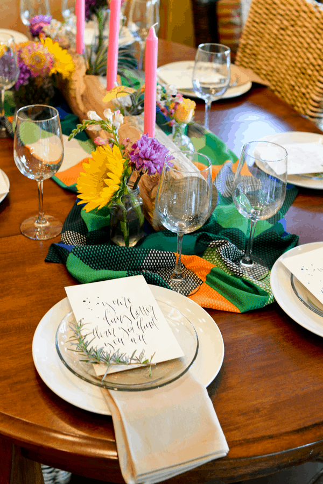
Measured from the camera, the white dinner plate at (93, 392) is 93.1 centimeters away.
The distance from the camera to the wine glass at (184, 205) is 107.1 centimeters.
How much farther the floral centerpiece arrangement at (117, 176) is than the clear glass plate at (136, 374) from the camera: 16.9 centimeters.
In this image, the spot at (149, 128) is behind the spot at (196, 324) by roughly 19.8 centimeters.
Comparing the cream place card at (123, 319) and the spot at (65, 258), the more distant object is the spot at (65, 258).
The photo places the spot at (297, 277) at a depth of 113.1 centimeters.
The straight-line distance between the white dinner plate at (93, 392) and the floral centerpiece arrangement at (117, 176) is 35.6 centimeters.
